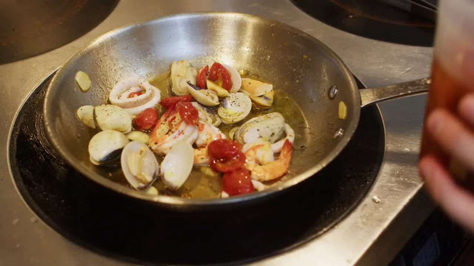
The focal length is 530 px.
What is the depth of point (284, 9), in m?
0.603
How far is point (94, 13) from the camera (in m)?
0.590
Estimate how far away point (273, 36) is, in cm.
51.6
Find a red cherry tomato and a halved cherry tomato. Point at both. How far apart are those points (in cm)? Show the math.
Red cherry tomato: pixel (237, 182), depth ≈ 40.3 cm
Halved cherry tomato: pixel (228, 163), depth ≈ 42.5 cm
Offset across the image ≈ 1.5 cm
Depth offset = 42.5 − 40.3 = 2.2 cm
Straight-line distance = √(offset across the image² + depth offset²) = √(1.5² + 2.2²) = 2.7 cm
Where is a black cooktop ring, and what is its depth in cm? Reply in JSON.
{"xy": [187, 230], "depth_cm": 37.8}
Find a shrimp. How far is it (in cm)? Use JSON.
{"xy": [170, 132], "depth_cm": 44.4}
